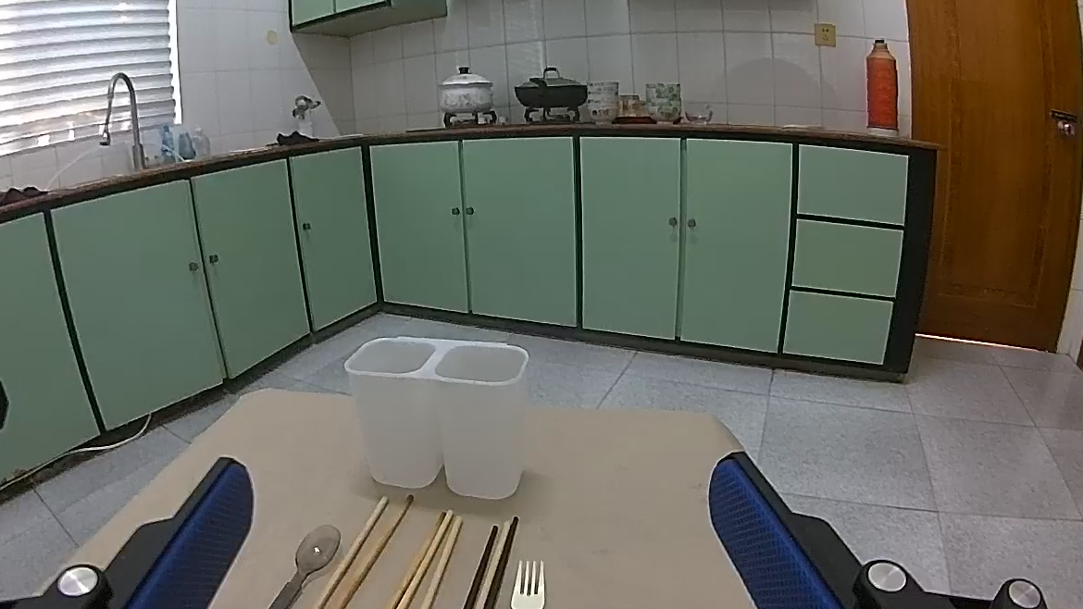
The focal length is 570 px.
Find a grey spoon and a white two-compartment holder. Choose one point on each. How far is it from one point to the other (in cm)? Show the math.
Grey spoon: at (323, 540), depth ≈ 42.0 cm
White two-compartment holder: at (436, 403), depth ≈ 45.3 cm
Difference in the image plane ≈ 14.6 cm
Depth difference = 45.3 - 42.0 = 3.3 cm
Straight-line distance = √(difference in the image plane² + depth difference²) = √(14.6² + 3.3²) = 15.0 cm
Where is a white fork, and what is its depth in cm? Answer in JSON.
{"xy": [529, 595], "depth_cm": 36.1}
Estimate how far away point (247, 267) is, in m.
1.827
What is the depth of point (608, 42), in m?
2.186
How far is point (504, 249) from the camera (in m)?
2.124
